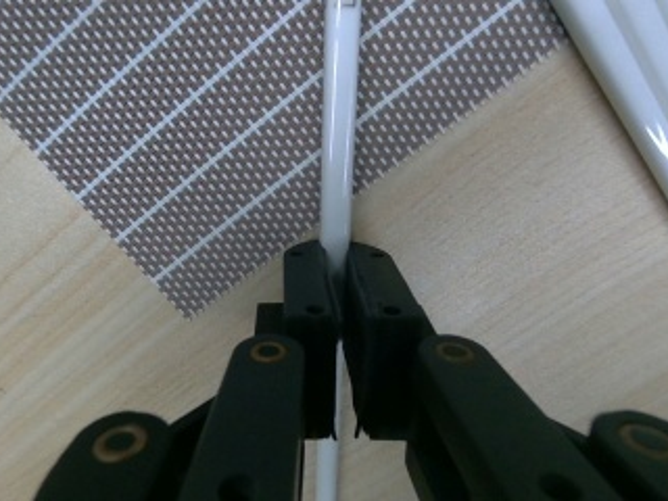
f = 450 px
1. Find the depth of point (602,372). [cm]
12.1 cm
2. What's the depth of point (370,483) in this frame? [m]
0.127 m
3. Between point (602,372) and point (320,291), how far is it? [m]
0.087 m
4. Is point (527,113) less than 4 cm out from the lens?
no
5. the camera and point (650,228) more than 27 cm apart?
no
